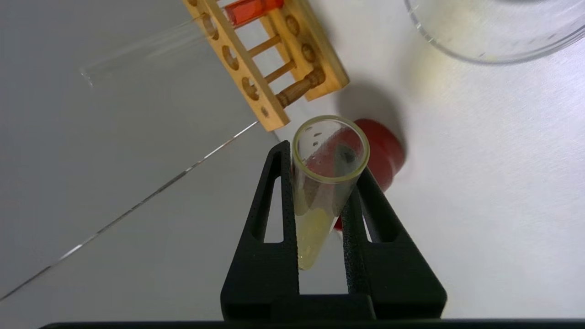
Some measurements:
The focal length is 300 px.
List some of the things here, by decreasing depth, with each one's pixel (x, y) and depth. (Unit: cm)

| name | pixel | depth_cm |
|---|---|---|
| wooden test tube rack | [300, 39] | 28.1 |
| red round object | [387, 156] | 27.4 |
| clear glass bowl | [481, 31] | 17.6 |

